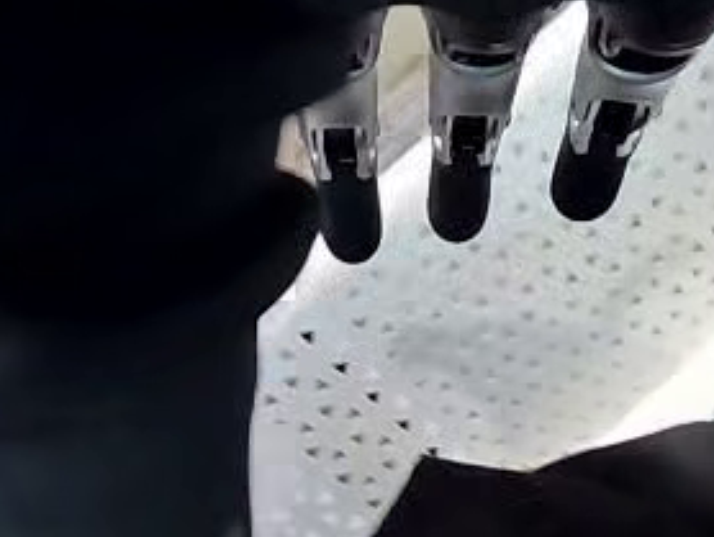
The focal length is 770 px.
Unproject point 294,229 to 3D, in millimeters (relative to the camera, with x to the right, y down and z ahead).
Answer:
(-5, -3, 61)

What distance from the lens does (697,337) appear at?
24.2 centimetres

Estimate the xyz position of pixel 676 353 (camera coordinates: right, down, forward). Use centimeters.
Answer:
(10.4, 2.8, 24.2)

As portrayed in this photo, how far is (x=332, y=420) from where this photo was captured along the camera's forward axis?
234 millimetres

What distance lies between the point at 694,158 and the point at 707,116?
0.042 ft

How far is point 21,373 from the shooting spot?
5.2cm

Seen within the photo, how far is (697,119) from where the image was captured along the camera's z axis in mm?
228

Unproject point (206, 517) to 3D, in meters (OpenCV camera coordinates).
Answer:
(-0.012, 0.021, 0.065)

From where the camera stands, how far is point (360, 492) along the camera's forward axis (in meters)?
0.238

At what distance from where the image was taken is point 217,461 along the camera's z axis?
6.4cm

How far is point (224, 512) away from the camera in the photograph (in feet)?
0.218

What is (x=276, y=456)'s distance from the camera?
234 mm

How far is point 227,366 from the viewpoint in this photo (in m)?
0.060

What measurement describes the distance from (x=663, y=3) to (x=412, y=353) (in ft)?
0.547
